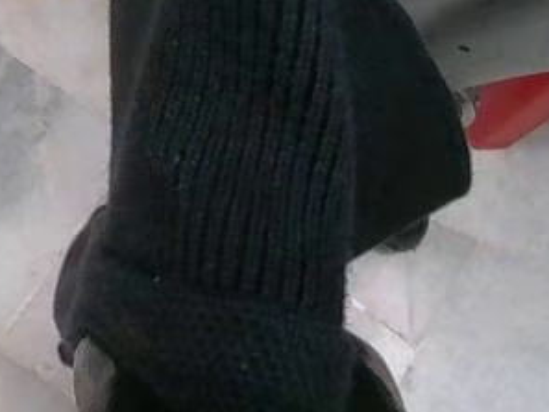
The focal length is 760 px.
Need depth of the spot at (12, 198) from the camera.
Roughly 79.3 centimetres from the viewpoint.

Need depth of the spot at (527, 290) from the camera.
Roughly 88.2 centimetres from the viewpoint.

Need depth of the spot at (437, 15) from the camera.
Roughly 39.7 centimetres from the viewpoint.

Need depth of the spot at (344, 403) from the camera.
Roughly 6.4 centimetres from the viewpoint.

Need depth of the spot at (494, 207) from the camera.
Roughly 90.0 centimetres from the viewpoint.

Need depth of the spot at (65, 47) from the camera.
Roughly 84.3 centimetres from the viewpoint.

